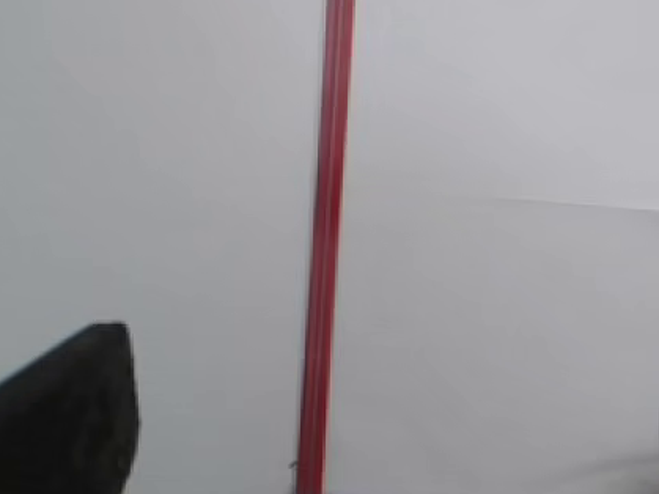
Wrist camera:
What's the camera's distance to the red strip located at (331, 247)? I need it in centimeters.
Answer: 30.4
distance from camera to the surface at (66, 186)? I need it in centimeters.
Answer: 31.4
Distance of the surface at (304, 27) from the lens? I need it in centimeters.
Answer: 29.1
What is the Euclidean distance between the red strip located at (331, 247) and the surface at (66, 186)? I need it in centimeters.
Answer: 10.7
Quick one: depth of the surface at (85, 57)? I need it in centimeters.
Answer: 30.4
